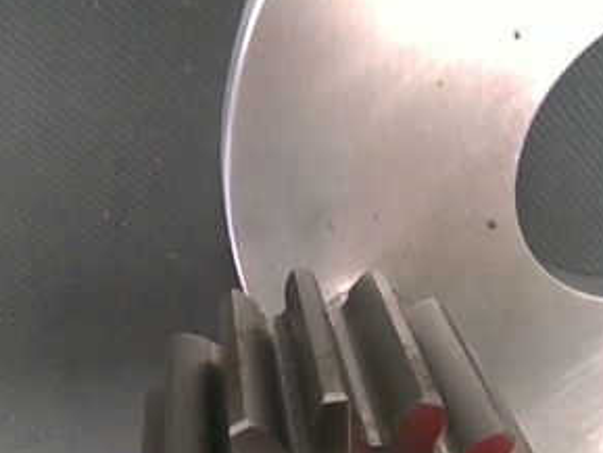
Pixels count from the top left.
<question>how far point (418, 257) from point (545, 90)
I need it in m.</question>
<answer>about 0.030m</answer>
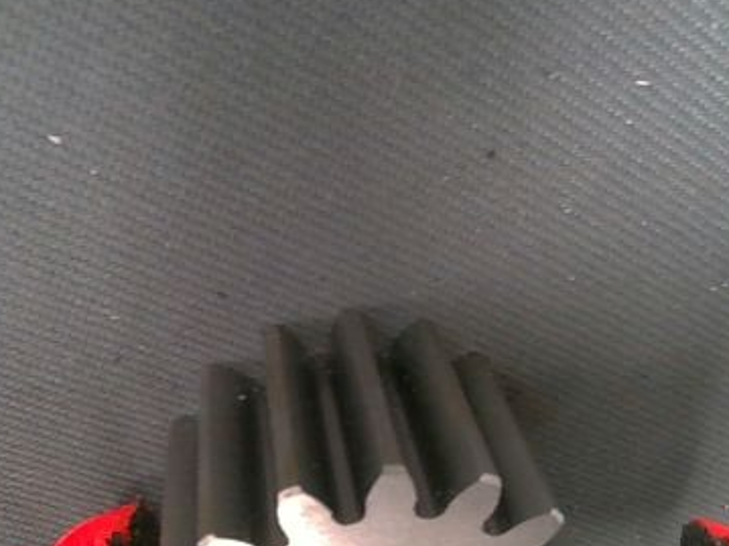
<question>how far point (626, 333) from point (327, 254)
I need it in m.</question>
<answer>about 0.036m</answer>
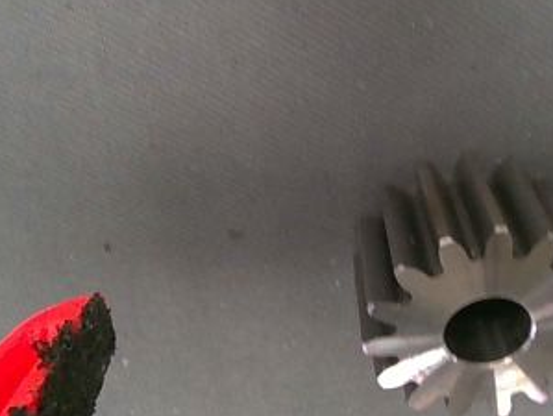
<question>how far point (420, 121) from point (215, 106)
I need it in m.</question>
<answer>about 0.036m</answer>
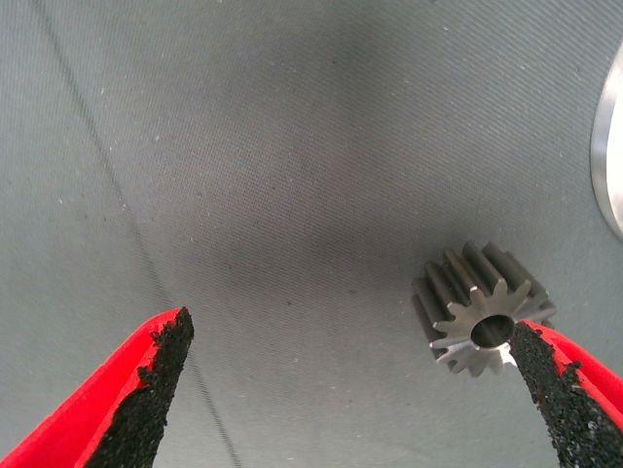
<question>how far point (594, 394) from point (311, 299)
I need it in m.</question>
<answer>about 0.092m</answer>
